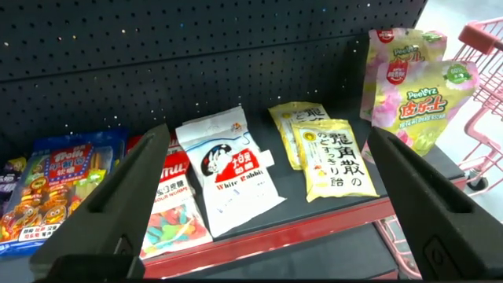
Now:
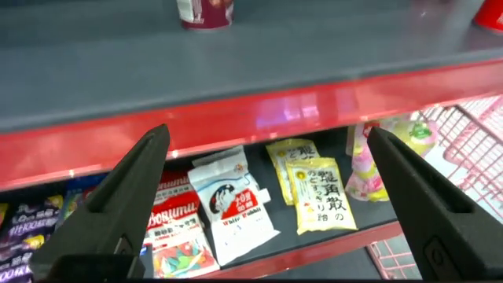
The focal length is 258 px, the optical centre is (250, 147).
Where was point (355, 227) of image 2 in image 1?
[375, 194]
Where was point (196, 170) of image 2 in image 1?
[185, 128]
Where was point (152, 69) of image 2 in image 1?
out of view
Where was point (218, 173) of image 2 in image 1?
[212, 133]
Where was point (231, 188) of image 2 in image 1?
[227, 148]
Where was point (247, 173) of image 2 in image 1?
[246, 132]
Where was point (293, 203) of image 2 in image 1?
[301, 168]
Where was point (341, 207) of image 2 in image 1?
[358, 171]
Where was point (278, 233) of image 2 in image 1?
[283, 200]
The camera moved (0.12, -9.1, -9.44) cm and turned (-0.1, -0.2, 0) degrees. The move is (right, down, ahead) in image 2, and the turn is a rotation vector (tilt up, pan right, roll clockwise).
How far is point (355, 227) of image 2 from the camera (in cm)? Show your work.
Same point in image 1: (375, 194)
Lens distortion: small
Corrected for the turn = (375, 194) rotated by (0.1, 0.2, 0) degrees = (376, 194)
Parallax in y = 194 − 227 = -33 px
Pixels from centre = 194 − 147 = 47 px
Depth = (focal length × move down − pixels from centre × move ahead) ÷ parallax = (258 × (-9.1) − 47 × (-9.44)) ÷ (-33) = (-2347.8 − (-443.68)) ÷ (-33) = -1904.12 ÷ (-33) = 57.7 cm
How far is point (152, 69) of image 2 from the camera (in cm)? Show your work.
Same point in image 1: out of view, so can't triangulate
Depth ≈ 24.2 cm
